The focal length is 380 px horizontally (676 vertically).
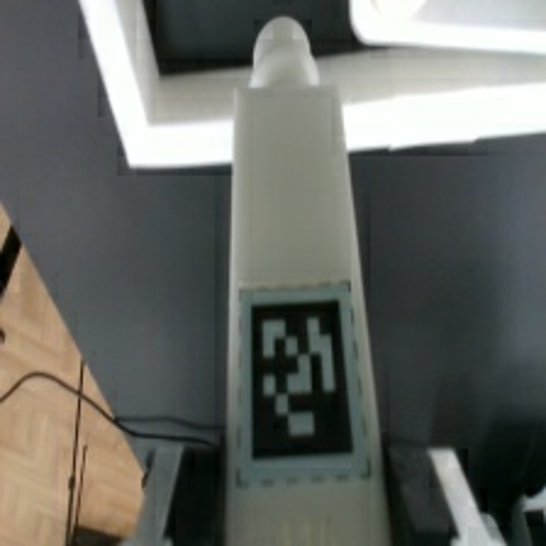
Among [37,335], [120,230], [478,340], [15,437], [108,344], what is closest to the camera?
[120,230]

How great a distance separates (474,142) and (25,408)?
2.663 metres

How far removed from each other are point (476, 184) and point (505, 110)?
0.067 metres

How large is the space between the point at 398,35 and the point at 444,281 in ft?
0.561

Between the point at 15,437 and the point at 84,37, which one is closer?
the point at 84,37

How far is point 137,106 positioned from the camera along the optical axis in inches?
9.50

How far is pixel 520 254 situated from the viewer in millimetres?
322

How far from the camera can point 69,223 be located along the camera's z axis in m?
0.336

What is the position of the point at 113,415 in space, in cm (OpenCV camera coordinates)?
(-20.6, 10.4, 48.7)

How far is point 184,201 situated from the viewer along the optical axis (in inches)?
12.49

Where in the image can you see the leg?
[293,318]

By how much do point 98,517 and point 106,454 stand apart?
0.644 m

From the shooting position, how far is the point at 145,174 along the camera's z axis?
0.307m

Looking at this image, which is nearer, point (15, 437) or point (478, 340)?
point (478, 340)

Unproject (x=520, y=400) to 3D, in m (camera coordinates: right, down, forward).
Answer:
(0.264, 0.081, 0.418)

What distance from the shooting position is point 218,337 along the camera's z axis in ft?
1.312

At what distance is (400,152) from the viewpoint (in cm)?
28.2

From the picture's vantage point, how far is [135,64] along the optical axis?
23.3 centimetres
